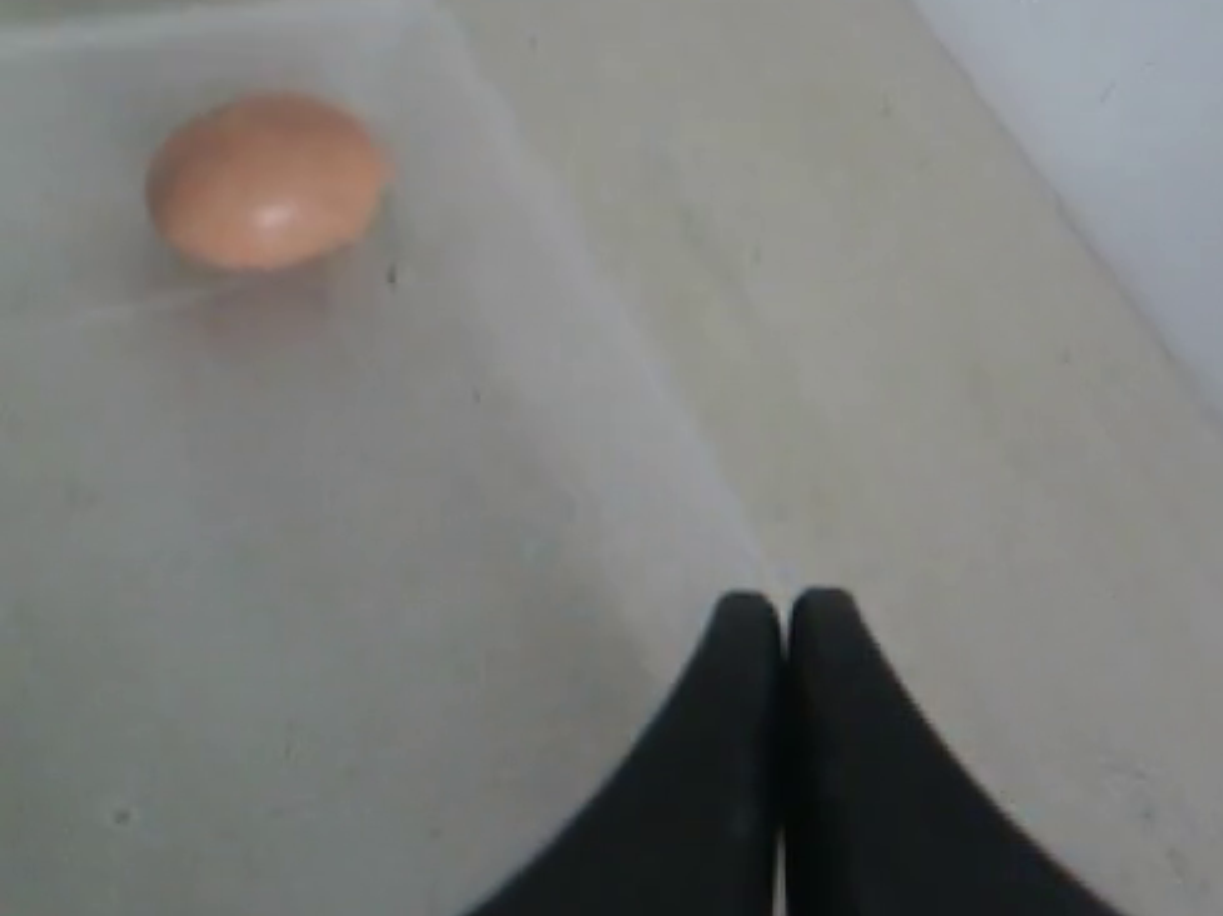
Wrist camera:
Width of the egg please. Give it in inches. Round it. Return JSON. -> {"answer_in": 2}
